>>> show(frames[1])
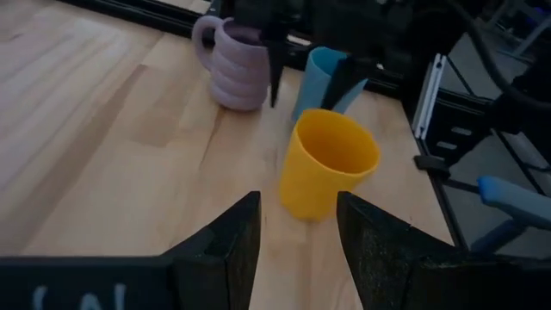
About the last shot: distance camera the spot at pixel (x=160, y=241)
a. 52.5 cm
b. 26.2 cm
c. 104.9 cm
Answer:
b. 26.2 cm
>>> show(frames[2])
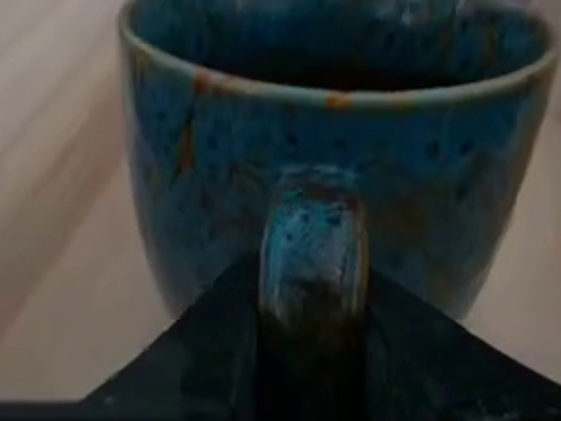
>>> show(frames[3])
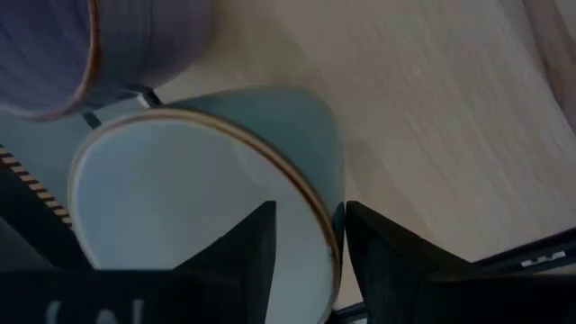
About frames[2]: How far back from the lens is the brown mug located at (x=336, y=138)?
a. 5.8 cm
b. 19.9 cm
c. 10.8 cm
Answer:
c. 10.8 cm
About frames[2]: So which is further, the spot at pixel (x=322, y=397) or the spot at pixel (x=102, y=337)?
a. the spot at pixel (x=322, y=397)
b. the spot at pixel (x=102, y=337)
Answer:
b. the spot at pixel (x=102, y=337)
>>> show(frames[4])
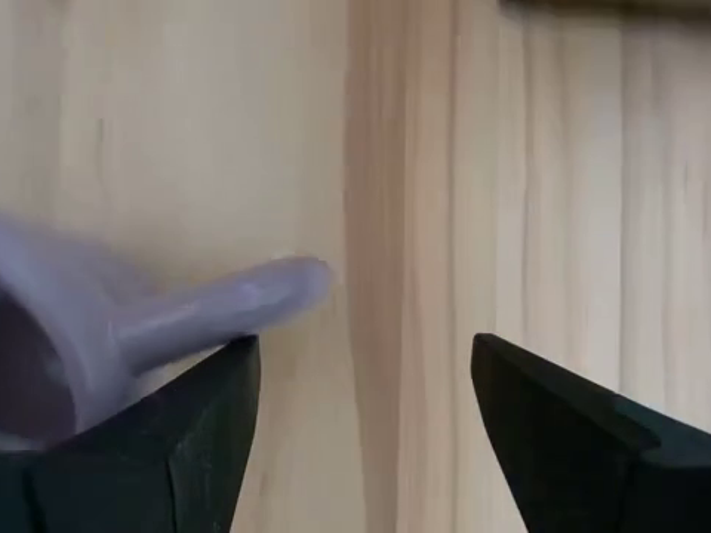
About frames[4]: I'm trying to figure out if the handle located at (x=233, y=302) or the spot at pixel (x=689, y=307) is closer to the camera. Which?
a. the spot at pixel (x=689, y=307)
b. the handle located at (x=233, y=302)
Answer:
b. the handle located at (x=233, y=302)
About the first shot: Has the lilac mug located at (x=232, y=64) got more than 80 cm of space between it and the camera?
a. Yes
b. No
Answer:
b. No
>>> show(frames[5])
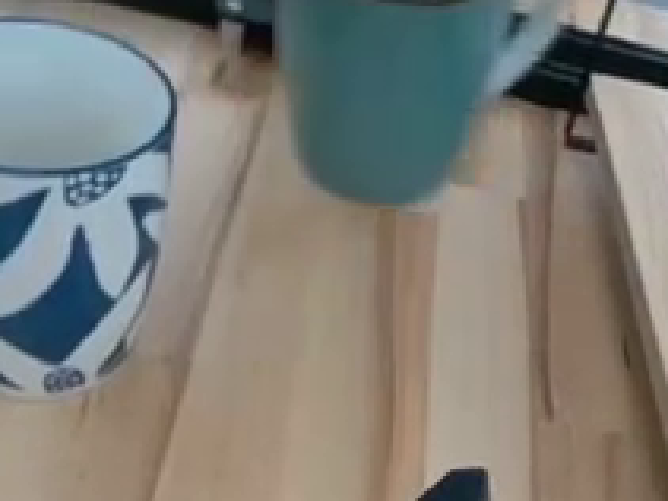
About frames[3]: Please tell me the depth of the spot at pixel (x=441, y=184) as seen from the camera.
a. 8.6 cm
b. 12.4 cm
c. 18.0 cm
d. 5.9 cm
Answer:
c. 18.0 cm
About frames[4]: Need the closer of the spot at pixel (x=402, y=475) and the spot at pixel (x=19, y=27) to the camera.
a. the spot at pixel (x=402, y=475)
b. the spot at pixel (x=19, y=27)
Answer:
b. the spot at pixel (x=19, y=27)
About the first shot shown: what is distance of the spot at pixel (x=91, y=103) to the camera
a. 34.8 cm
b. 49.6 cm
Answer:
a. 34.8 cm
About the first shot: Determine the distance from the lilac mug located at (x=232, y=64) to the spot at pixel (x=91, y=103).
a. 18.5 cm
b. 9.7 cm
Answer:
a. 18.5 cm
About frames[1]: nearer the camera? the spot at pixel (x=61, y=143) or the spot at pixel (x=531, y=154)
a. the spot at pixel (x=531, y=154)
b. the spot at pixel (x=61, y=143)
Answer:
b. the spot at pixel (x=61, y=143)
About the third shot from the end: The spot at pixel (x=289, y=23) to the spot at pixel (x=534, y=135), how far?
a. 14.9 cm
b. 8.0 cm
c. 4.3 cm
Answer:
a. 14.9 cm
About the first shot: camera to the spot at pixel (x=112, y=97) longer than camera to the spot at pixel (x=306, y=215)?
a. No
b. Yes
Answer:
b. Yes
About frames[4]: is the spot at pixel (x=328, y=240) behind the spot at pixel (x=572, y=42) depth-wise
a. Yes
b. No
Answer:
b. No
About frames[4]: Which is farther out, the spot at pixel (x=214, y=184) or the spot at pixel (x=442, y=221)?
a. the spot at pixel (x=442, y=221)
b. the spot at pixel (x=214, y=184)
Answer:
a. the spot at pixel (x=442, y=221)
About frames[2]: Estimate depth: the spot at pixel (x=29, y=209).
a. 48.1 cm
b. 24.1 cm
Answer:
b. 24.1 cm
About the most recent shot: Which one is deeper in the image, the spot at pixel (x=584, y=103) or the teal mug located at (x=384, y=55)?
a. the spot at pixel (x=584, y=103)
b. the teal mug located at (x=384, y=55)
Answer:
a. the spot at pixel (x=584, y=103)
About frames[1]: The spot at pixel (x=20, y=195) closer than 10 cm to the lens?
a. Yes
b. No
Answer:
b. No
